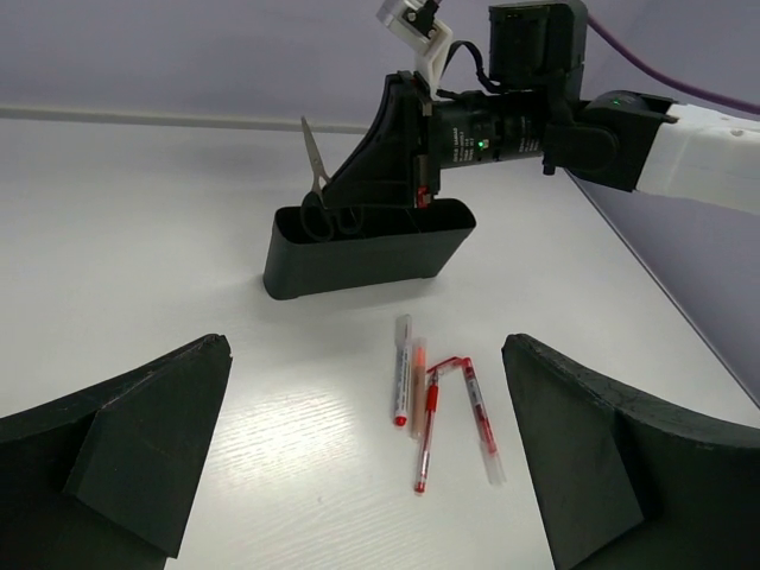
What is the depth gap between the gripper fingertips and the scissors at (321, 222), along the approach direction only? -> 273 mm
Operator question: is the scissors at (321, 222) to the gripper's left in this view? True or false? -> true
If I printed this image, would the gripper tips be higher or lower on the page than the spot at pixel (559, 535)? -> higher
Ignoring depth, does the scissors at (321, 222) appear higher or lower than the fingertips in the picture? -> higher
